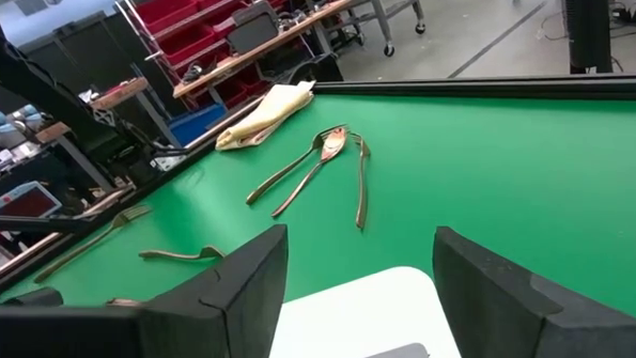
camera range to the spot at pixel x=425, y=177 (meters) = 0.338
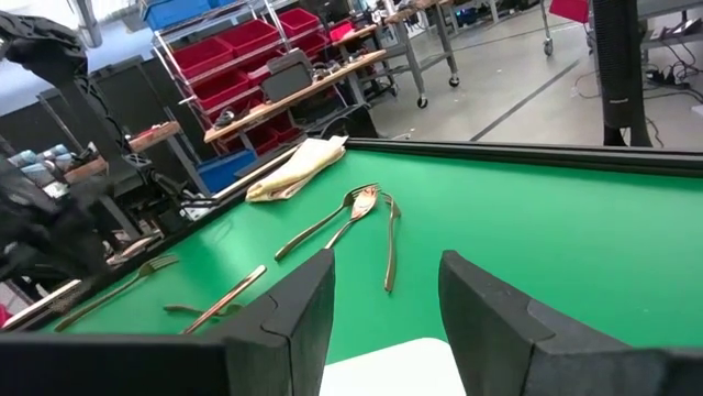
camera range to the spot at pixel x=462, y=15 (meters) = 5.640
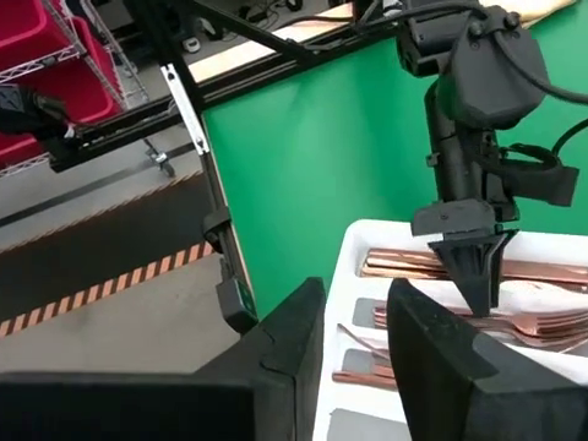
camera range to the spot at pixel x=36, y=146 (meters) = 1.656
